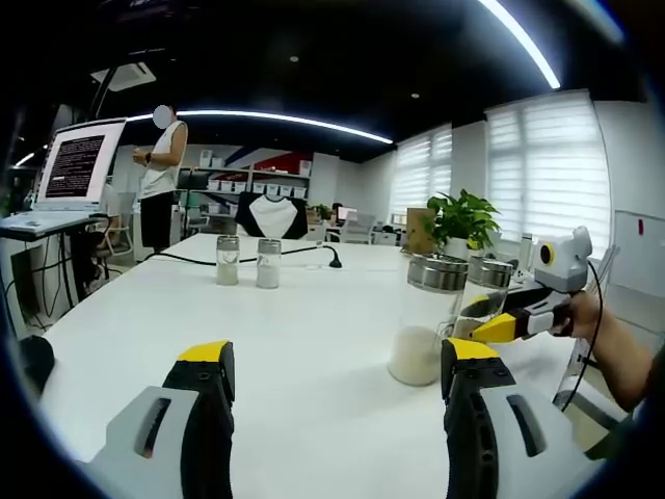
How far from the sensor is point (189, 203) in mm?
3102

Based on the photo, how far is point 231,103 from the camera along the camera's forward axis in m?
2.841

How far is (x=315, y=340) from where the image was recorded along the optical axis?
0.794 ft

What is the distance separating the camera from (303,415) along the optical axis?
0.126 m

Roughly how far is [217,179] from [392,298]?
207.58 inches

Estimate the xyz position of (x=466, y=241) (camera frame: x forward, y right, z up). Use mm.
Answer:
(877, 571, 25)

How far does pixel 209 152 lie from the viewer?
4.099 metres

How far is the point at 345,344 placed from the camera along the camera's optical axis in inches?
9.46

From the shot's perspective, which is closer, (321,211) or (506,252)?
(506,252)

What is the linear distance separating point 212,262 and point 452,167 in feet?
10.544

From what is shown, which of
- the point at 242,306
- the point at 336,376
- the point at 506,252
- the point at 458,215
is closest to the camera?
the point at 336,376

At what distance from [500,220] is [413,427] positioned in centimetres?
271.8

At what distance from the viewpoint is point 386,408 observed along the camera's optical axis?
0.461 feet

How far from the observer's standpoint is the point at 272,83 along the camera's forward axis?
95.59 inches

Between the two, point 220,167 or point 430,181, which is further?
point 220,167

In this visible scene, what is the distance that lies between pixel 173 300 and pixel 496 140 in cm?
317.1

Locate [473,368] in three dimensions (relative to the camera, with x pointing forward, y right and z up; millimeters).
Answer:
(74, 60, -54)

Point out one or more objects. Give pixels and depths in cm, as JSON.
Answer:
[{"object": "table", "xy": [301, 343], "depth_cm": 23.1}]
